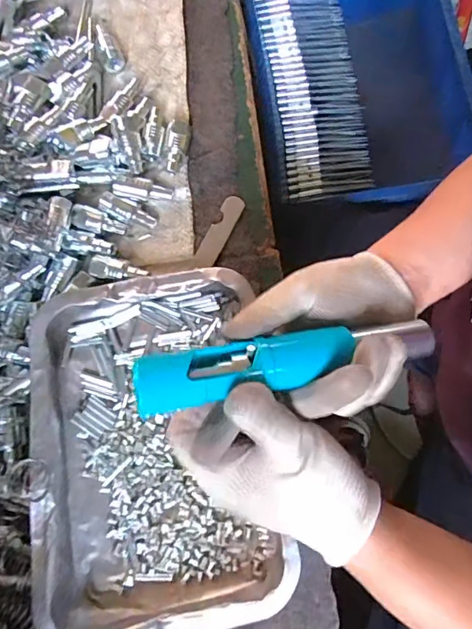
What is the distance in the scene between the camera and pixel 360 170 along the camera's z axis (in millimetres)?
676

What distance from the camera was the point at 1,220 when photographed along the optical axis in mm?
413

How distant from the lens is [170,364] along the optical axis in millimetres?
247

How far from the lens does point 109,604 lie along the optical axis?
0.386 m

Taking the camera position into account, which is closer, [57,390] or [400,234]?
[400,234]

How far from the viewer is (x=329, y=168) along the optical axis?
66.9 cm

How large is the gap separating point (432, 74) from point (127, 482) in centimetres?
64.2

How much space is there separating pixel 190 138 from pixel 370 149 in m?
0.373

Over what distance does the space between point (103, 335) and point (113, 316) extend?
18 millimetres

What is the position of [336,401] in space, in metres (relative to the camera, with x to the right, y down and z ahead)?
(0.054, 0.043, 0.246)

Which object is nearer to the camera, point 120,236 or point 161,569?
point 161,569

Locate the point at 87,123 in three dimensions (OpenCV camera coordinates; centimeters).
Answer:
(-13.5, -18.1, 43.0)

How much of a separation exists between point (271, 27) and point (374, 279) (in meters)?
0.575

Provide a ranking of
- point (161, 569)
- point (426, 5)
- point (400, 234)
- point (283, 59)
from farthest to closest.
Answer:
point (283, 59), point (426, 5), point (161, 569), point (400, 234)

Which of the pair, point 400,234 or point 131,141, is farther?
point 131,141

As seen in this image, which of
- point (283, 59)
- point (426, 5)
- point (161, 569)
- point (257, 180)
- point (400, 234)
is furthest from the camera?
point (283, 59)

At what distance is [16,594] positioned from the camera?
0.375 m

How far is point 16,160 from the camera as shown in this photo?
0.419m

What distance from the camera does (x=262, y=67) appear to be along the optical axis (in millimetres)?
668

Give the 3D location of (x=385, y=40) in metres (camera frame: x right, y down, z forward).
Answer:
(0.235, -0.431, 0.650)

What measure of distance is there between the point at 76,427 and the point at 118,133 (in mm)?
254

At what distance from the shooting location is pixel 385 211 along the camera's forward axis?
56.3 cm

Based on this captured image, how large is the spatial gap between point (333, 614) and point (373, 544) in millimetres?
149
